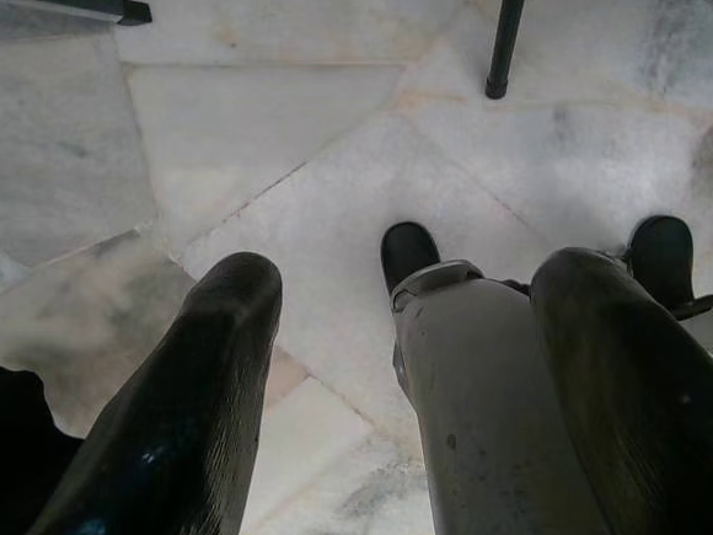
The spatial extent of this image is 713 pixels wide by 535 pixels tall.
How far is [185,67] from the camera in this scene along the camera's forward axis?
0.574 meters

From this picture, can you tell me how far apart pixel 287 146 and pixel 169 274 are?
0.218 metres

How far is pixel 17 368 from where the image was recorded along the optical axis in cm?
65.2

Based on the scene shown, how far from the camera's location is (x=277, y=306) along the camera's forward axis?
0.335ft

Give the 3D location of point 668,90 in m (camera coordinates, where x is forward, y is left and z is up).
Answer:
(0.548, -0.359, 0.204)

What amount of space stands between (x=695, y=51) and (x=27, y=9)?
0.772 meters

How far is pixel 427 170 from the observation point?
58.0 cm

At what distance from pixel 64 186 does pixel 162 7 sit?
9.68 inches

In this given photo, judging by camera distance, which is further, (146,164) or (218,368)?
(146,164)

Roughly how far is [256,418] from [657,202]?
0.615m

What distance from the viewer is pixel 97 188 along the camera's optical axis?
606 mm

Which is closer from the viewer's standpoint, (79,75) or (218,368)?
(218,368)

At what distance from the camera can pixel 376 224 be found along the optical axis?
0.593 m

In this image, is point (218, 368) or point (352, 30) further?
point (352, 30)

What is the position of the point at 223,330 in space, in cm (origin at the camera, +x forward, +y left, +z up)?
(7.0, 1.9, -0.9)

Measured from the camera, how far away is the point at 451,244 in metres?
0.591

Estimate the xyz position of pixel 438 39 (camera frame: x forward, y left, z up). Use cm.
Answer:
(55.5, -9.4, 26.1)

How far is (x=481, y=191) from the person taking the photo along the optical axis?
1.901 feet

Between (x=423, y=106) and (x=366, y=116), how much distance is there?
0.067 m

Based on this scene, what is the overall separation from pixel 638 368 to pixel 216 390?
0.056 meters

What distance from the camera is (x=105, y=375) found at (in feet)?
2.121
